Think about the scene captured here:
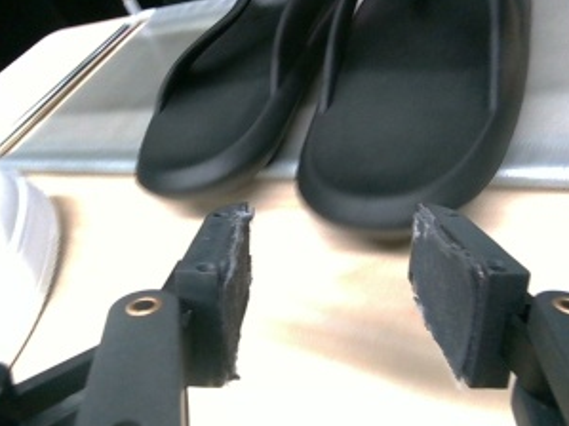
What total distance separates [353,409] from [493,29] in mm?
171

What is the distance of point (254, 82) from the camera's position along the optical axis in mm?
246

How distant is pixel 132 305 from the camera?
2.72 inches

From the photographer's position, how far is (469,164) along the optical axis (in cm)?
15.5

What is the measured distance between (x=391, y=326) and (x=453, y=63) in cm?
13.5

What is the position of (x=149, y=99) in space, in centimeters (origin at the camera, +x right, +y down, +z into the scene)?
(-11.2, -9.4, 34.5)

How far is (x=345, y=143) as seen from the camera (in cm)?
18.5

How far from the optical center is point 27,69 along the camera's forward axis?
0.518m

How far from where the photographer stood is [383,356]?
157mm

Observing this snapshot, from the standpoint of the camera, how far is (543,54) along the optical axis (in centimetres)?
23.5

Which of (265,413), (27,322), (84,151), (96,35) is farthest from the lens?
(96,35)

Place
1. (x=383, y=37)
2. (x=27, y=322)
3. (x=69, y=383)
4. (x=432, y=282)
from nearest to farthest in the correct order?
(x=69, y=383) → (x=432, y=282) → (x=27, y=322) → (x=383, y=37)

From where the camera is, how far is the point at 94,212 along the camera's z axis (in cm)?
27.5

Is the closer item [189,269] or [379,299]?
[189,269]

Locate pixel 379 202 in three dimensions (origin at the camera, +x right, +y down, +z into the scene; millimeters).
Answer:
(36, -4, 157)

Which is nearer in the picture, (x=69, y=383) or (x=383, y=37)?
(x=69, y=383)

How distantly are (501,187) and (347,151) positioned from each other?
75 millimetres

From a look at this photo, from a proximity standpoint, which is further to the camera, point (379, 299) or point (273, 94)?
point (273, 94)

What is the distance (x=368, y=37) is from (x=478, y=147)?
4.87 inches

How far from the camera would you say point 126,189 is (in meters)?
0.281

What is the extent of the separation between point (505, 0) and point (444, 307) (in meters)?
0.171

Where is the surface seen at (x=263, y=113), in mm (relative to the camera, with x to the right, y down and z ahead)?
(-11, -53, 219)

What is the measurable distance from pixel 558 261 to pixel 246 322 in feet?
0.428
